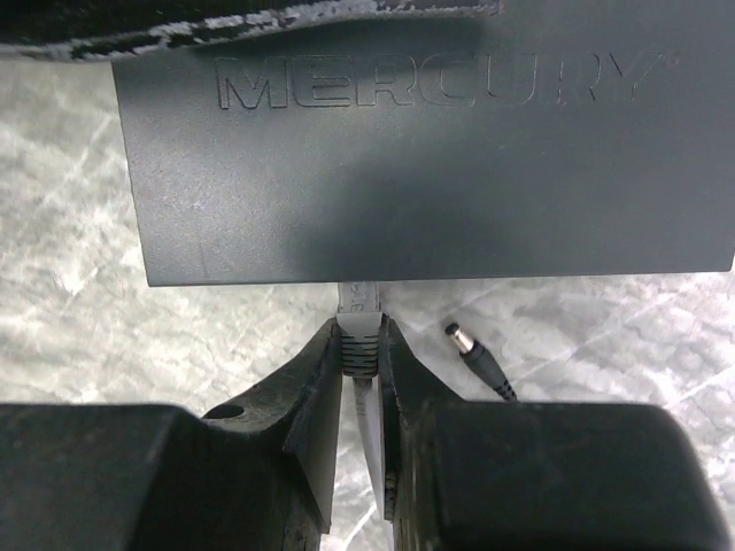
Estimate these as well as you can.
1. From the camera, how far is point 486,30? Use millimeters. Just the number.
103
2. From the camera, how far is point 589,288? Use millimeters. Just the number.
150
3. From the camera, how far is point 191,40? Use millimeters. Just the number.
66
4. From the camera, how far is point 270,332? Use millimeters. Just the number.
151
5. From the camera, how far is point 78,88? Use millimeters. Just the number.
128
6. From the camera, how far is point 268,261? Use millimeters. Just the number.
118
